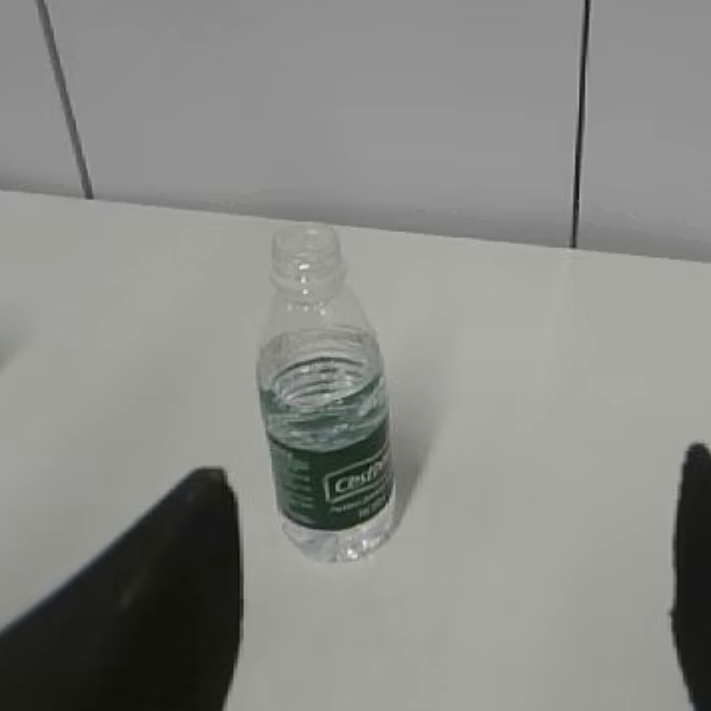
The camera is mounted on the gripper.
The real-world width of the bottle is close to 5.7cm.
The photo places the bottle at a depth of 44.2cm.
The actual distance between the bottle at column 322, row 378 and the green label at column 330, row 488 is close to 5.8cm.
